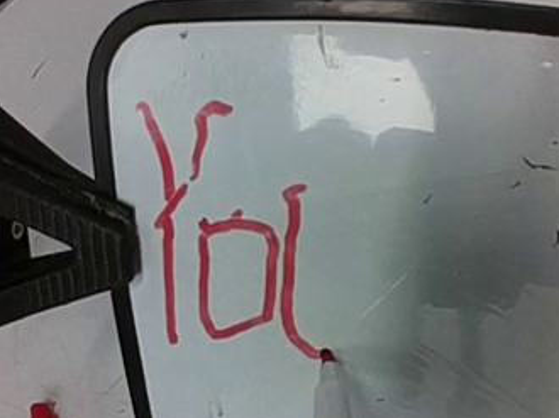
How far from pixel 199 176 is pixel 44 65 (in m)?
0.446

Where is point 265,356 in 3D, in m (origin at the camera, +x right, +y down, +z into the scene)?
(-0.004, 0.039, 0.150)

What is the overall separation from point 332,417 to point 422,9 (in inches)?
3.40

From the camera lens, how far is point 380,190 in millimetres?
125

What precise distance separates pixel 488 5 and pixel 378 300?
71 millimetres

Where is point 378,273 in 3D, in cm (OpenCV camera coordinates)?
(2.3, 1.5, 13.2)

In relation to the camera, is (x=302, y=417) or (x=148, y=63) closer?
(x=148, y=63)

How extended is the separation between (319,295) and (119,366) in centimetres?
20.7

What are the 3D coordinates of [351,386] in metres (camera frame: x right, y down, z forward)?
(0.018, 0.046, 0.145)

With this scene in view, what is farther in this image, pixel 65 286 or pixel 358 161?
pixel 65 286

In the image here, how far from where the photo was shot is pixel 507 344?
127mm

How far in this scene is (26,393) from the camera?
1.021 ft

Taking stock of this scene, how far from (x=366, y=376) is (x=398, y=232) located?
4.1cm

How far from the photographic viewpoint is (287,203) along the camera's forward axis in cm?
13.4

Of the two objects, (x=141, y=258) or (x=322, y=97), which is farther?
(x=141, y=258)

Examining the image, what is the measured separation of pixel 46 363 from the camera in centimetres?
32.0

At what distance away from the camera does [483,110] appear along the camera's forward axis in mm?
112

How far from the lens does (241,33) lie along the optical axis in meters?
0.124

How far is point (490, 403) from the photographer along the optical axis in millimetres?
134

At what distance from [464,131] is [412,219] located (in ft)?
0.075

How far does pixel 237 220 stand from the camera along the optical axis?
139 millimetres
